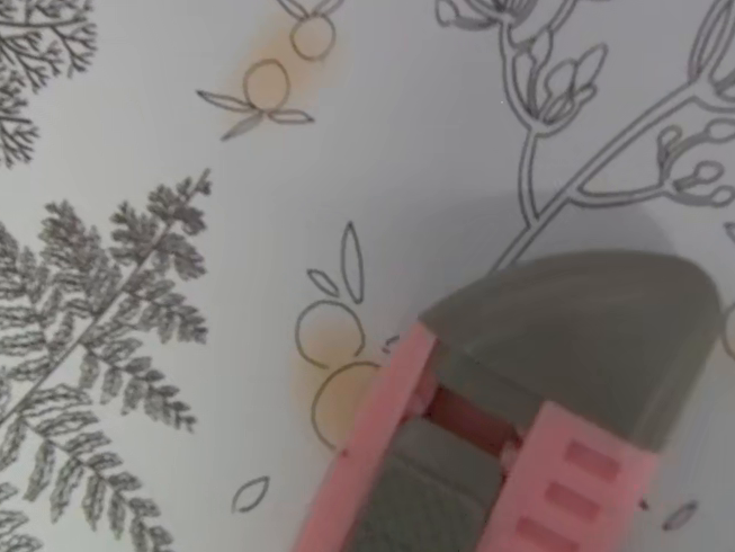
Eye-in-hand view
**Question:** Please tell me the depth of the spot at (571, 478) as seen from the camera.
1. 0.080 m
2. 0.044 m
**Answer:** 1. 0.080 m

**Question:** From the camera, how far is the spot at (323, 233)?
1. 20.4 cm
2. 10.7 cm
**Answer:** 2. 10.7 cm

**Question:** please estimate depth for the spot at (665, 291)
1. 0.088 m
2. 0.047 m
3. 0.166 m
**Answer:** 1. 0.088 m

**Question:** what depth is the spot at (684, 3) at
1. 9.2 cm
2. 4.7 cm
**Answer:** 1. 9.2 cm

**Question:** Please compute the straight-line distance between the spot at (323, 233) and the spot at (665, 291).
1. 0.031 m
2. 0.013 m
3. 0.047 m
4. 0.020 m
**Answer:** 3. 0.047 m

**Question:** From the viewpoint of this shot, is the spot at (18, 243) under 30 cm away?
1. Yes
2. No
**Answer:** 1. Yes

